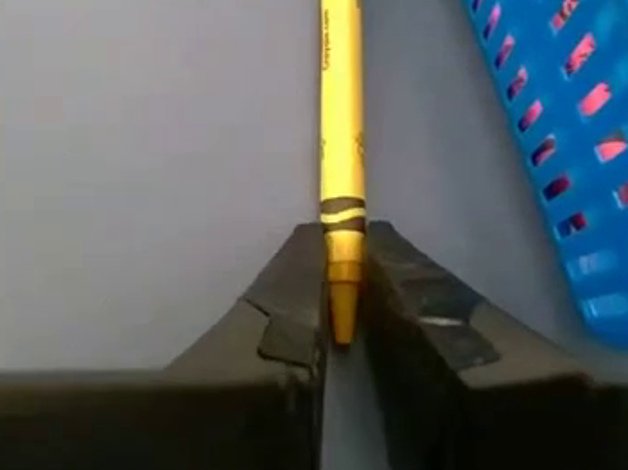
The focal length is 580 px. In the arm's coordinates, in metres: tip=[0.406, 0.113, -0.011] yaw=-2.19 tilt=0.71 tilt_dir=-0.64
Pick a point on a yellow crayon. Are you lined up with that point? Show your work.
Yellow crayon: at (340, 88)
Spot straight below the gripper: (345, 256)
Gap right in the image ≈ -0.001 m
Gap up in the image ≈ 0.030 m
Image right, in the arm's axes = (cos(yaw), sin(yaw)) = (cos(-2.19), sin(-2.19)) = (-0.580, -0.814)
Image up, in the arm's axes = (-sin(yaw), cos(yaw)) = (0.814, -0.580)
Move = gap right × image right + gap up × image up = -0.001 × (-0.580, -0.814) + 0.030 × (0.814, -0.580) = (0.025, -0.017) m
Goal = tip + move = (0.406, 0.113) + (0.025, -0.017) = (0.431, 0.096) m
Distance to move = √(0.025² + (-0.017)²) = 0.030 m
Lined up (within 0.02 m)? 0.030 ≥ 0.02, so no
